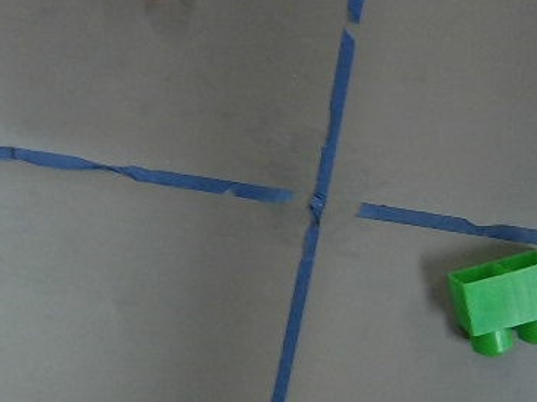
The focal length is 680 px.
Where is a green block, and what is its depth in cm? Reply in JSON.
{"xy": [511, 292], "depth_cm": 43.9}
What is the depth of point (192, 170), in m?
0.462
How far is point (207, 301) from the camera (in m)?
0.478
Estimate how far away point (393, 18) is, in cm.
44.0
